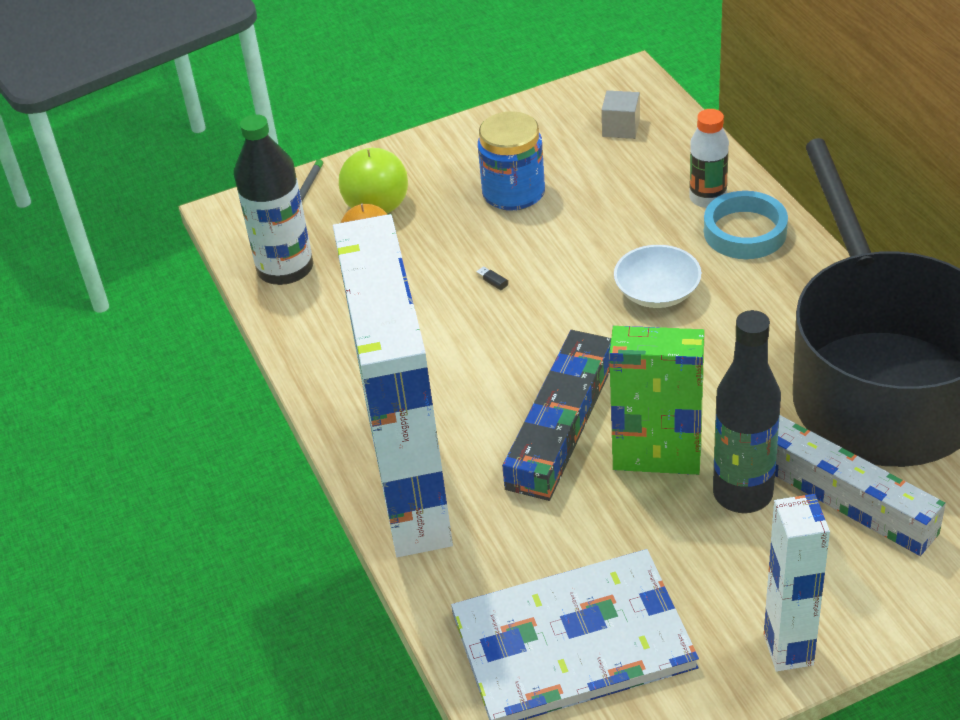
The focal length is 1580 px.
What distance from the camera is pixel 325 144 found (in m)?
3.138

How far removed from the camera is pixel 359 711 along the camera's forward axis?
2.190 metres

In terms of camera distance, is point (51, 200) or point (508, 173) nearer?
point (508, 173)

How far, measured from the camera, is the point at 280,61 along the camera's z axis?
336.2 cm

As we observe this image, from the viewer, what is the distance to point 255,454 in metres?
2.553

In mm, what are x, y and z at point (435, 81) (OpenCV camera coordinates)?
(-92, -574, 3264)

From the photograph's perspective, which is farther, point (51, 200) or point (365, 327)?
point (51, 200)

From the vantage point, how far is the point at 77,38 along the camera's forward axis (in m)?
2.628

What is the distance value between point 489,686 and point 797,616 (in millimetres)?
280

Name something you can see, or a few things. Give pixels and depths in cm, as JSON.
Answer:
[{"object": "USB stick", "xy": [493, 278], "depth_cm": 182.2}, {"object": "bowl", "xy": [657, 275], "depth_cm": 181.2}]

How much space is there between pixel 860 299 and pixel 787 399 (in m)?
0.136

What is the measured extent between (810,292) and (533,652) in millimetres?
482

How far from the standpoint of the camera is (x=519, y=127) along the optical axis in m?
1.876

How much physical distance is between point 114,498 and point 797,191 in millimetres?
1162

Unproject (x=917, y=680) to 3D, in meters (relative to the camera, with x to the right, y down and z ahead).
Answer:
(0.596, 0.437, 2.156)

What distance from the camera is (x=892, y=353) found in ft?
5.558

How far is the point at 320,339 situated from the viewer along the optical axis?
178.6 cm

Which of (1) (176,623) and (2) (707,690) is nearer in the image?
(2) (707,690)
